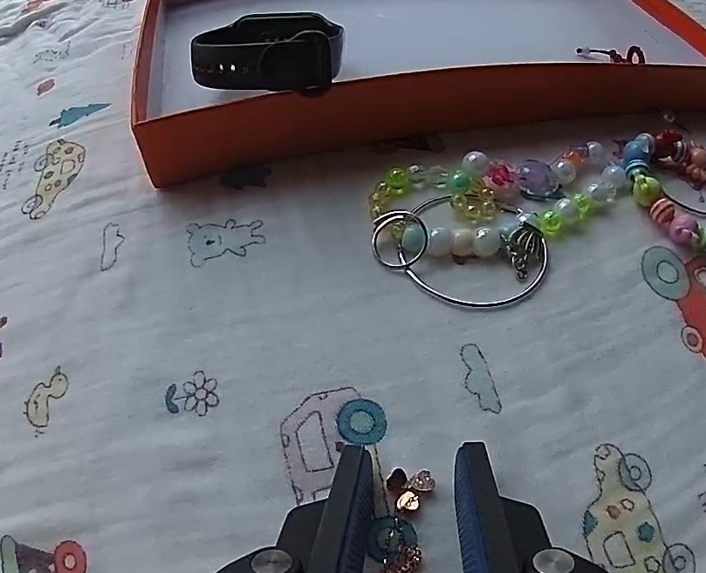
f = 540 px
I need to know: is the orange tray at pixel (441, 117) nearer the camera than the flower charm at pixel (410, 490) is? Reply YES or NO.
NO.
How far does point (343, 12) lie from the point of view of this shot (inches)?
10.9 in.
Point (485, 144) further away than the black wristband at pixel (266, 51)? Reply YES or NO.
YES.
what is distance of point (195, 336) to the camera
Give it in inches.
6.0 in.
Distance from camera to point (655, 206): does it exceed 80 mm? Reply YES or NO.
YES.
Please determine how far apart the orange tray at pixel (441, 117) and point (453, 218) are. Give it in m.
0.049 m.
